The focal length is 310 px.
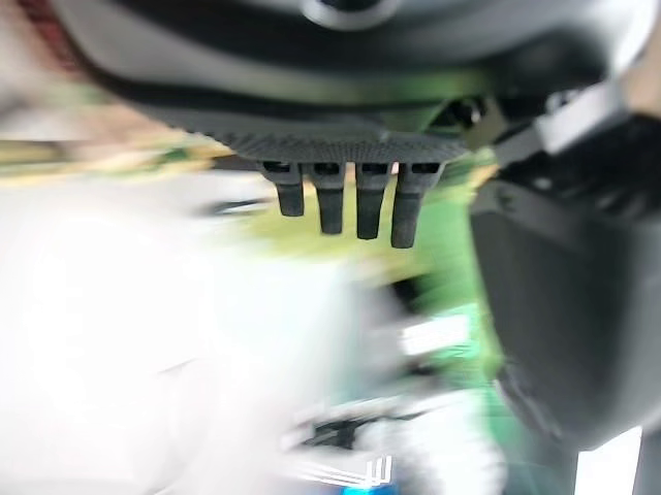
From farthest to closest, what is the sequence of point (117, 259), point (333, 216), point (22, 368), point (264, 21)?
1. point (117, 259)
2. point (22, 368)
3. point (333, 216)
4. point (264, 21)

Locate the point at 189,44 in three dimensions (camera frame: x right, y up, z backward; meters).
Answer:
(-0.022, 0.031, -0.045)

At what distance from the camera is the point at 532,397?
0.08 m

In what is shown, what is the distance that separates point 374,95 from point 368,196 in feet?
0.26

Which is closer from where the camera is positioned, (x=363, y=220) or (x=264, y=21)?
(x=264, y=21)

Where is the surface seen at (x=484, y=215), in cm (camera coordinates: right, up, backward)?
(3.1, 1.0, -6.9)

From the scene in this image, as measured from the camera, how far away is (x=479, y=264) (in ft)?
0.27

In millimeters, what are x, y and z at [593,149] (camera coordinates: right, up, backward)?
(42, 18, -53)

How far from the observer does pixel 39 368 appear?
2.406 ft

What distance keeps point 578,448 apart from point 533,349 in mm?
31

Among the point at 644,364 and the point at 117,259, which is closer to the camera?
the point at 644,364

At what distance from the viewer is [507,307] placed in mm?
77

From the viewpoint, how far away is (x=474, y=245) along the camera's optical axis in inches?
3.16

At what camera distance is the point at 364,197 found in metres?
0.13

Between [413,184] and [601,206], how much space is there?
0.07m

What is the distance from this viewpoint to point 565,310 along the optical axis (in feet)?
0.21

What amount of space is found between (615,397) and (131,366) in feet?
4.07

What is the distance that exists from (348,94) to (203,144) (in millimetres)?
493

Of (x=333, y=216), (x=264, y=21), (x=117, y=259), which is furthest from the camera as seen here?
(x=117, y=259)

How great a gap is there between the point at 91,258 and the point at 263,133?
3.467 ft

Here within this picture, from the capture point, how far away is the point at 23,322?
0.69m

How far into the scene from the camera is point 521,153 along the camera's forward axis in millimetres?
58

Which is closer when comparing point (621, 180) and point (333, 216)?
point (621, 180)
